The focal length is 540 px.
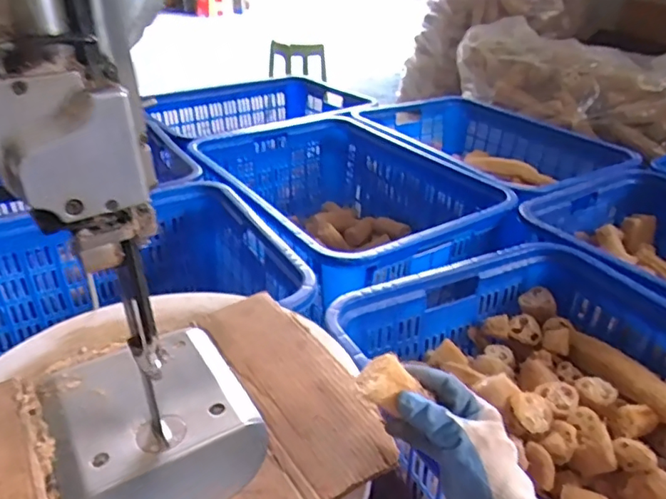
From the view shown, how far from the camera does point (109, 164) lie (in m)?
0.33

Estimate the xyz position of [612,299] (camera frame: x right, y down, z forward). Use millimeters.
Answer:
(533, 94, 1034)

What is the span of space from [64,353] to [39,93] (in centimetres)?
45.1

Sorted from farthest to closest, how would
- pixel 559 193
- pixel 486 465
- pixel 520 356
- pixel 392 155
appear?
pixel 392 155, pixel 559 193, pixel 520 356, pixel 486 465

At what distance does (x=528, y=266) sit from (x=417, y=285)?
0.26 m

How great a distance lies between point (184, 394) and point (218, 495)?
127 millimetres

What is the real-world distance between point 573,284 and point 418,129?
1.24 metres

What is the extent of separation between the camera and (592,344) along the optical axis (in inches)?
40.11

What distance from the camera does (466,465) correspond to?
423 mm

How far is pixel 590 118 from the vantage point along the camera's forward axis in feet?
7.49

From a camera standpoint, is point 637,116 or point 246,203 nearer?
point 246,203

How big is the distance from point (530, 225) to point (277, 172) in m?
0.92

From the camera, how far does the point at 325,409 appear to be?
1.882 feet

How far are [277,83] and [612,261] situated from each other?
5.464 feet

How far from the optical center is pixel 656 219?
1606 mm

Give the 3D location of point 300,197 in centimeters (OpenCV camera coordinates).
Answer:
(-11.4, -18.1, 190.7)

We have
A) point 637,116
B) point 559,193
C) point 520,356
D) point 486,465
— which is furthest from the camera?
point 637,116

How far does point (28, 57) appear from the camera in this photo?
0.30 meters

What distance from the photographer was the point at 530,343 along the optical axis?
1.06 metres

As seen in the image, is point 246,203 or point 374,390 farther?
point 246,203

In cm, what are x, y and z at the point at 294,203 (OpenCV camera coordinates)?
(-13.4, -16.2, 190.9)

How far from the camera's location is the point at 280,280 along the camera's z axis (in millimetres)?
1079

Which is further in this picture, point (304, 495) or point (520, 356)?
point (520, 356)
